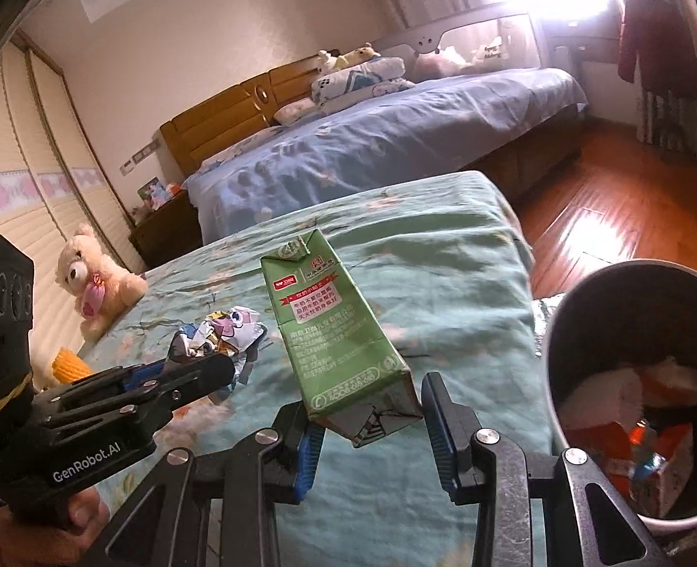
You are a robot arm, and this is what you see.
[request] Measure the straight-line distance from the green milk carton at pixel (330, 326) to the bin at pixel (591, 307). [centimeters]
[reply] Close to 20.3 cm.
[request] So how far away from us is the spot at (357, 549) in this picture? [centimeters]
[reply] 9.8 cm.
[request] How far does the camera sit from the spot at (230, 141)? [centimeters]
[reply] It's about 215.8 cm away.
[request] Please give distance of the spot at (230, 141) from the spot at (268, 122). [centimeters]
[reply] Looks like 35.8 cm.
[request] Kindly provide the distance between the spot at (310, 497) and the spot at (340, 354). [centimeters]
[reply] That's roughly 9.4 cm.
